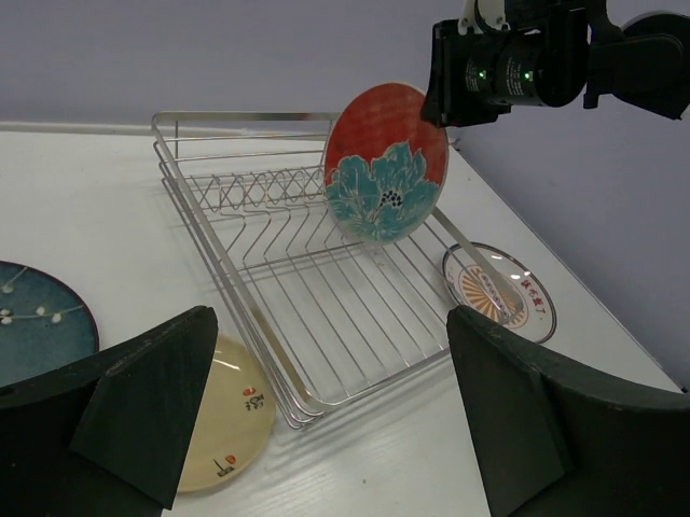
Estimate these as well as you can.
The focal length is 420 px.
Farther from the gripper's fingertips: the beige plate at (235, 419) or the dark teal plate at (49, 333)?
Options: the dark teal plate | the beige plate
the dark teal plate

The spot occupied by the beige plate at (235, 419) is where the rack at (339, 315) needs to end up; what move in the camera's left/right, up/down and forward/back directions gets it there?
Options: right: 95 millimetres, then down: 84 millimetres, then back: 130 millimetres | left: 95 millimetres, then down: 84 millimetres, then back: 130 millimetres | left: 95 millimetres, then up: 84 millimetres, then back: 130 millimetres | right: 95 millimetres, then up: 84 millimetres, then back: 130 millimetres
left: 95 millimetres, then down: 84 millimetres, then back: 130 millimetres

